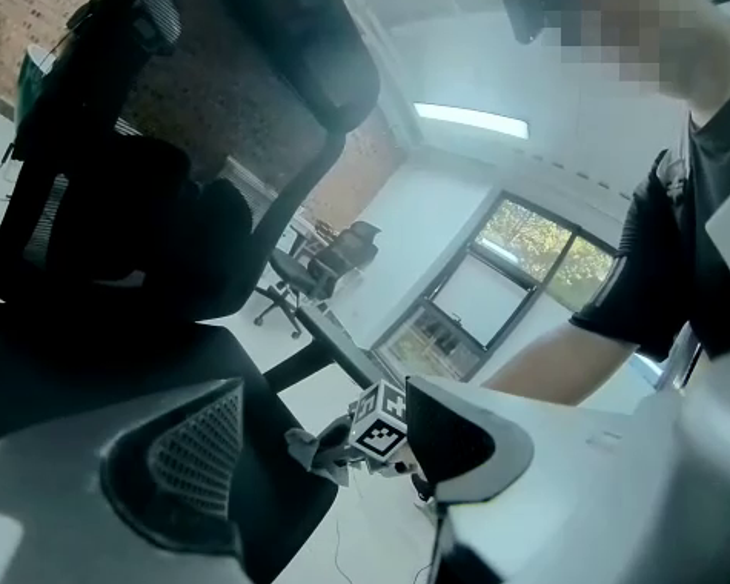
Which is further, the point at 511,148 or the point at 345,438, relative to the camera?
the point at 511,148

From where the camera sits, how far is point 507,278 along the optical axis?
236.8cm

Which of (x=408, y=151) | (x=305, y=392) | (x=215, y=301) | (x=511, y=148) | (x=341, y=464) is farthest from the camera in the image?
(x=408, y=151)

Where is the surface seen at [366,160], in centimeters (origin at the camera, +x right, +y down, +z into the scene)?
(5.7, -170.8, 275.8)

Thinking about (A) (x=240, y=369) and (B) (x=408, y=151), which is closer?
(A) (x=240, y=369)

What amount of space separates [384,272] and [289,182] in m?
2.342

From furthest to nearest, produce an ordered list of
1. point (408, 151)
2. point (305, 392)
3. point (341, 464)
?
point (408, 151) > point (305, 392) > point (341, 464)

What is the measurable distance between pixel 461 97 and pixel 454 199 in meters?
1.123

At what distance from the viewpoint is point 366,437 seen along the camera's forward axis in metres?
0.288

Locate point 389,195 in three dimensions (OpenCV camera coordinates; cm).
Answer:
(35.9, -130.5, 302.5)

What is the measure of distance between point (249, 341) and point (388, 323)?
1582mm

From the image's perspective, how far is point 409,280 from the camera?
2558 millimetres

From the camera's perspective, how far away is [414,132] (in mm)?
2759

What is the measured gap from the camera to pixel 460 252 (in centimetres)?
263.2

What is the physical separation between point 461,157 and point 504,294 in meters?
1.763

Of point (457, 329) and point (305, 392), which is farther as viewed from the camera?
point (457, 329)

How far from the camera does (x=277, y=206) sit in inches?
16.96

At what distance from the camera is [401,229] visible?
9.127 feet

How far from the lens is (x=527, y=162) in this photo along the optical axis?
6.952 ft

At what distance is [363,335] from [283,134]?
2.429m

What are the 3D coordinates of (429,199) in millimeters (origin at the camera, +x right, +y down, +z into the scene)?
(814, -1125, 2708)

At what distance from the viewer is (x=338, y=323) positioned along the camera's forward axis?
2838 mm

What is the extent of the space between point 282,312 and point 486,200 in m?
2.507
